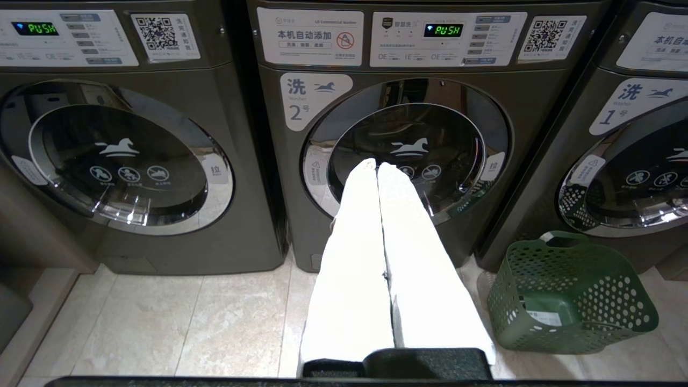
Q: Report the point-to-point distance between the spot at x=454, y=213 and the spot at x=45, y=151. Use cm. Return JSON.
A: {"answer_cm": 112.9}
Q: Report the point-to-point distance between the spot at x=241, y=280 and the spot at x=545, y=147. Use cm. Return JSON.
A: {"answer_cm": 112.0}
Q: Report the point-to-point distance between the spot at x=669, y=176 and the spot at x=411, y=147. Use cm. Return JSON.
A: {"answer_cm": 71.7}
Q: Tell me which of the spot at x=669, y=176 and the spot at x=241, y=280 sits nearer to the lens. Return JSON.
A: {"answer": "spot at x=669, y=176"}
Q: distance camera the spot at x=411, y=147
Use cm. Return JSON.
A: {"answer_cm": 90.5}
